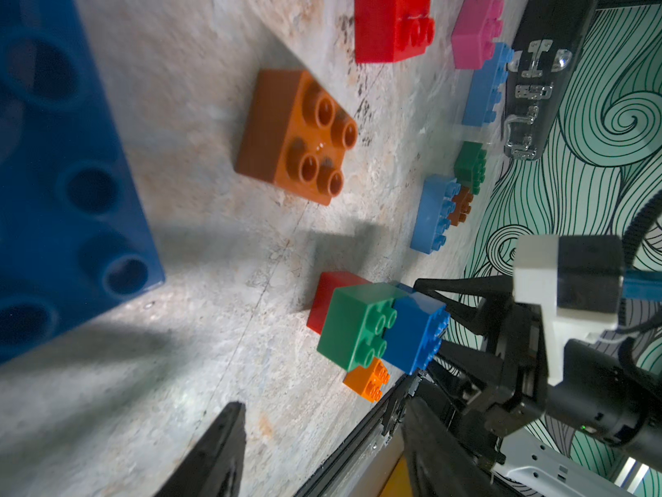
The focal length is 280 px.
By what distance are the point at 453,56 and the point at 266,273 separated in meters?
0.218

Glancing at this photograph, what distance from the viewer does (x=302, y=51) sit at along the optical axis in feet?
0.335

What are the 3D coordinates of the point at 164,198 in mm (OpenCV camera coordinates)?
(-47, -13, 78)

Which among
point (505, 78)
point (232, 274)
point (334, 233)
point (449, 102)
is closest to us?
point (232, 274)

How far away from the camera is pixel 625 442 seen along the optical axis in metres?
0.194

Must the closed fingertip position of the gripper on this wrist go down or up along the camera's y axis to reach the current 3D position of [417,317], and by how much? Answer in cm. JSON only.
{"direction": "up", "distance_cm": 1.8}

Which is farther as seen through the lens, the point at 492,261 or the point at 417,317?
the point at 492,261

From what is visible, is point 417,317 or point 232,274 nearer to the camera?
point 232,274

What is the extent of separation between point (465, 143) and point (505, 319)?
189 millimetres

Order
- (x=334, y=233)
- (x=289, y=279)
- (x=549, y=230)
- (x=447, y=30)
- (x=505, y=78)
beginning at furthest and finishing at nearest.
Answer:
(x=549, y=230), (x=505, y=78), (x=447, y=30), (x=334, y=233), (x=289, y=279)

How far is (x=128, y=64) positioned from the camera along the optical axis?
63 mm

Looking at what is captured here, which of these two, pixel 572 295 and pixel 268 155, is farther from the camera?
pixel 572 295

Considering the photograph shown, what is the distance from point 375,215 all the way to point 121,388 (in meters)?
0.158

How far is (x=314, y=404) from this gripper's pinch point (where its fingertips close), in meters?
0.126

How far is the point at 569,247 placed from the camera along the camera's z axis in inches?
6.20

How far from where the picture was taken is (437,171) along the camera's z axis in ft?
0.914

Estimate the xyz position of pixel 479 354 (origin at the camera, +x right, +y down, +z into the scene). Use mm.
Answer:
(112, 75, 212)

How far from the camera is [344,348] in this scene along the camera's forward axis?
0.131 metres

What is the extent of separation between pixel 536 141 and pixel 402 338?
21.54 inches

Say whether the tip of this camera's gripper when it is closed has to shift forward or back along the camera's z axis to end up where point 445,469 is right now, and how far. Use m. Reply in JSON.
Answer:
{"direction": "back", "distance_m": 0.030}

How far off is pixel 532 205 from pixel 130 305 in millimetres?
817

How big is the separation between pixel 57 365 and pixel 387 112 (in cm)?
17.3

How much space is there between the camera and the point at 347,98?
13.1cm

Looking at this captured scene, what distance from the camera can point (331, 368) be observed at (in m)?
0.211

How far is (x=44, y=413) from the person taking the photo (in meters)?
0.069

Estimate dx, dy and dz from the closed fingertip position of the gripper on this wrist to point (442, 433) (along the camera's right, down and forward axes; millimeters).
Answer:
(33, -5, -18)

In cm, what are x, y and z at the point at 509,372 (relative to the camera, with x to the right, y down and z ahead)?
(12.8, 8.4, 20.2)
